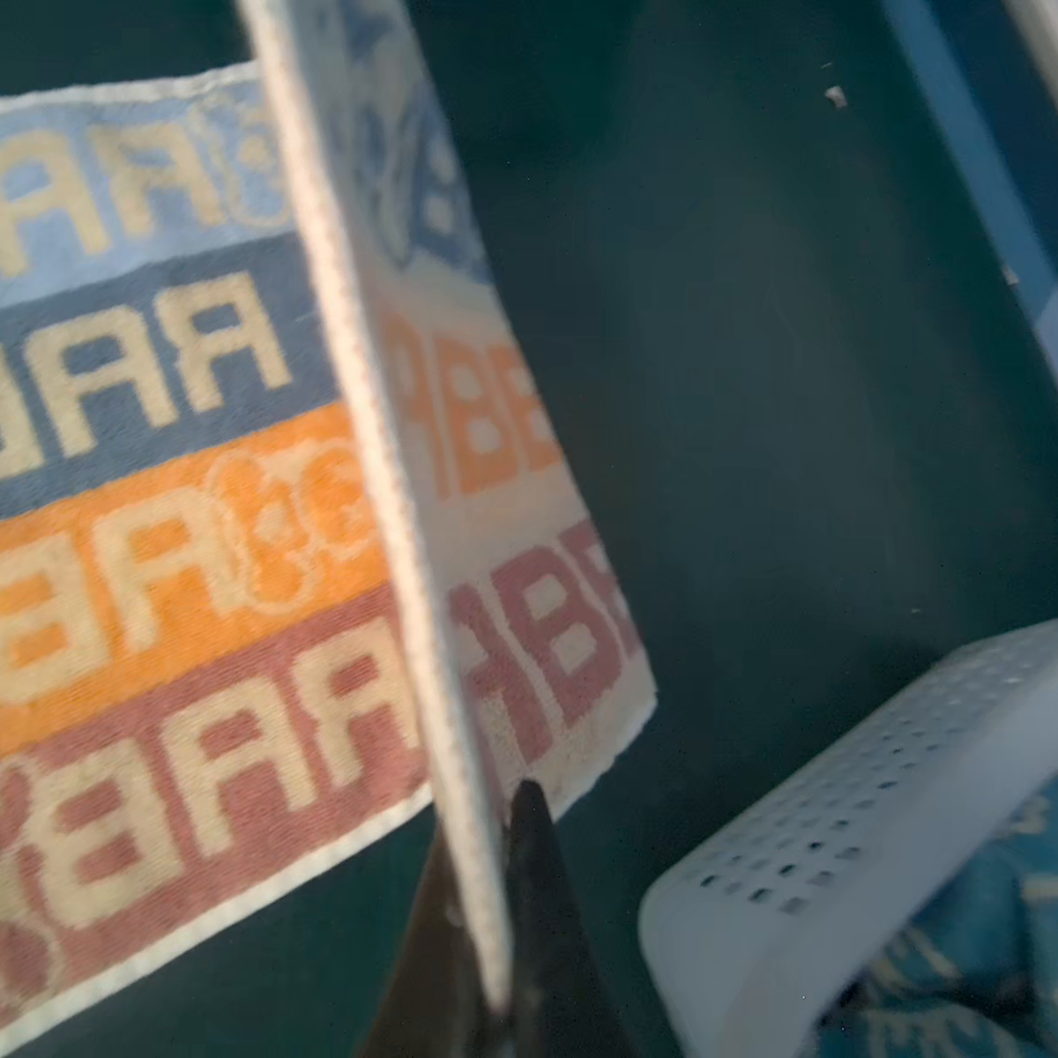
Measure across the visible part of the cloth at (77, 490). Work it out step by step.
True size ≈ 26.6 cm
Endpoints: (19, 98), (148, 970)
Apparent size = √((148 − 19)² + (970 − 98)²) = 881 px
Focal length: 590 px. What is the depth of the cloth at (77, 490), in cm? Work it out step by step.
Distance = focal length × true size ÷ apparent size = 590 × 26.6 ÷ 881 = 17.8 cm
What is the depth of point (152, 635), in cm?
18.5
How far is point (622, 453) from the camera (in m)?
0.239
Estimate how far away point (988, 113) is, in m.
0.316
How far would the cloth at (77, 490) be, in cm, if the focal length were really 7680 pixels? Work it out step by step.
Distance = focal length × true size ÷ apparent size = 7680 × 26.6 ÷ 881 = 231.9 cm
